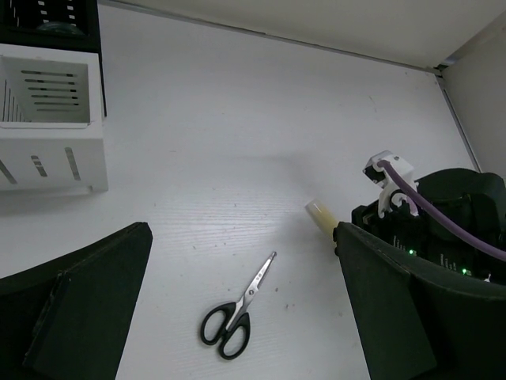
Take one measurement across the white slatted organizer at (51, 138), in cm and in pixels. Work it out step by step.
True span ≈ 14.8 cm
Edge pixels: (53, 50), (53, 187)
Apparent span = 187 - 50 = 137 px
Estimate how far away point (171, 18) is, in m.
0.558
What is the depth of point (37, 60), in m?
0.305
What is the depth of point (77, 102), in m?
0.369
